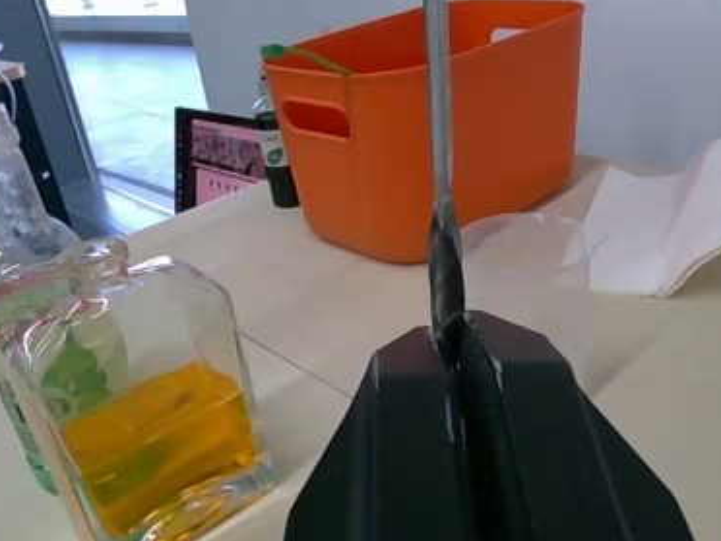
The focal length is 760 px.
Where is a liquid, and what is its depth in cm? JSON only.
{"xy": [175, 435], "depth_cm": 33.3}
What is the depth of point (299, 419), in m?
0.42
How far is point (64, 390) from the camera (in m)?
0.30
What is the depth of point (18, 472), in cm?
41.2
